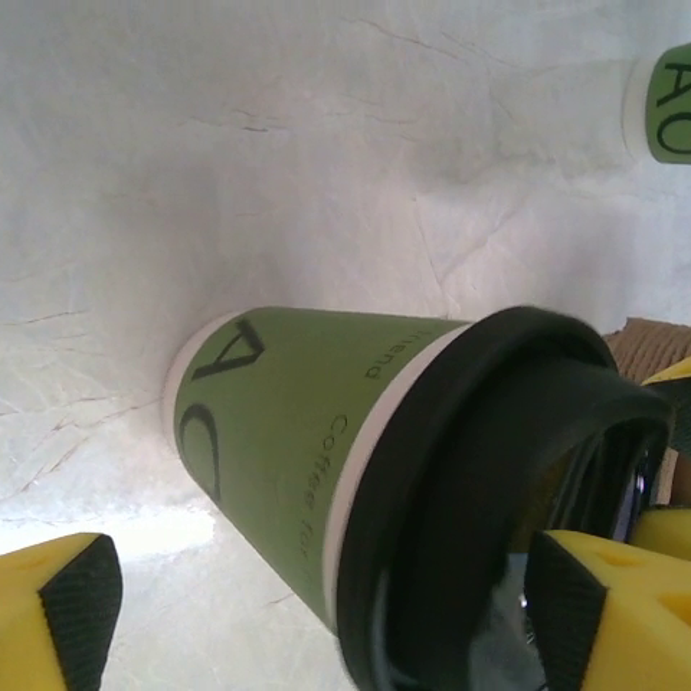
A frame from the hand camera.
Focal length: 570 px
> Looking at this frame, how far are the fingertips from the black lid at pixel column 524, row 392 (cm)? Leave out the unit.
4.5
